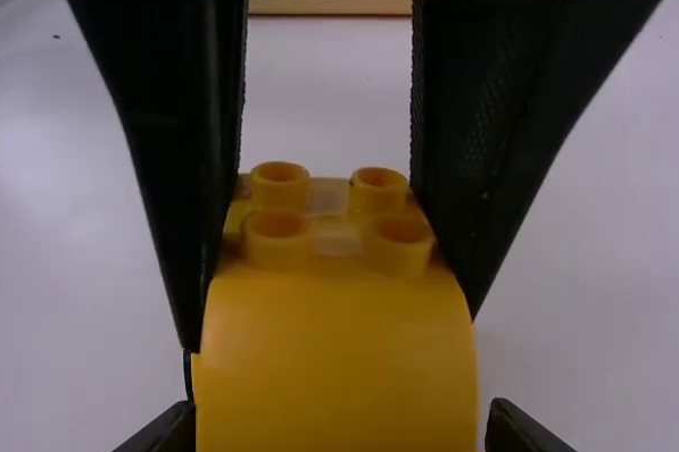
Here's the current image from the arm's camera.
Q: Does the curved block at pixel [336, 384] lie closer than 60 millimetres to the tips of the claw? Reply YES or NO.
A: YES
